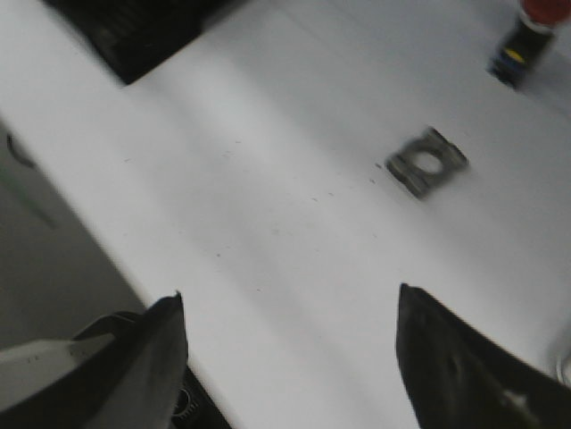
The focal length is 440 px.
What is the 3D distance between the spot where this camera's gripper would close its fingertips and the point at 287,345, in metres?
0.209

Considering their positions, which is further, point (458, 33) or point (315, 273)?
point (458, 33)

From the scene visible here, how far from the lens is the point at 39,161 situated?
38.1 centimetres

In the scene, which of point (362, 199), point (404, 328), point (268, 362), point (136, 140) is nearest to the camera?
point (404, 328)

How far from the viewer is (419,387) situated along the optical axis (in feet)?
0.329

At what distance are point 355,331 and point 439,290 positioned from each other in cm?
7.0

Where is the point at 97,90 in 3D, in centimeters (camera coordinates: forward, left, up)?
(40.8, 17.1, 10.4)

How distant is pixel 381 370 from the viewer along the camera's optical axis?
1.003ft

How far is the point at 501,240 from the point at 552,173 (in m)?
0.076

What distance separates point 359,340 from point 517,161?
19.9cm

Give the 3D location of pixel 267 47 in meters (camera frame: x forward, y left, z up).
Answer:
(0.423, 0.015, 0.150)

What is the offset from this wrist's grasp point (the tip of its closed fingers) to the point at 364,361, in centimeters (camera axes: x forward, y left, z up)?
(19.2, -5.4, -7.8)

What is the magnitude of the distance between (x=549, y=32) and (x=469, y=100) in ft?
0.248

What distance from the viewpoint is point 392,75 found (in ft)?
1.328

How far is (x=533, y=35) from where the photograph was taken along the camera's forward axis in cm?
34.4

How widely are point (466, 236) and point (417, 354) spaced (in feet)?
0.873

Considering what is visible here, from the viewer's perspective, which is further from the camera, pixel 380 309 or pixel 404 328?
pixel 380 309

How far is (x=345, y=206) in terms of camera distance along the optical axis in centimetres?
35.5

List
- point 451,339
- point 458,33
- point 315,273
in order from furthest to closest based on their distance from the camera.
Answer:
point 458,33, point 315,273, point 451,339

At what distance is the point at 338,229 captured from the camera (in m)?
0.348

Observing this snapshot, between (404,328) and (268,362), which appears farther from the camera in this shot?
(268,362)

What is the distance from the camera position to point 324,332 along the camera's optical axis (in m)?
0.317

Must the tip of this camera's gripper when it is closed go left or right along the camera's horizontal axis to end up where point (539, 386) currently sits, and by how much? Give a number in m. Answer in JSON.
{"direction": "right", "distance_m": 0.037}

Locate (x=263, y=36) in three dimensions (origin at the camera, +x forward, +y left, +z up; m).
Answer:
(0.428, 0.019, 0.163)

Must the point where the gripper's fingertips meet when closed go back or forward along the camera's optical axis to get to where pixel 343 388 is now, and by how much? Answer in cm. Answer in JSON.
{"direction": "forward", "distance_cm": 18.5}

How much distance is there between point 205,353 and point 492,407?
27.1 cm

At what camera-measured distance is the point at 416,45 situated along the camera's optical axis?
0.417 meters
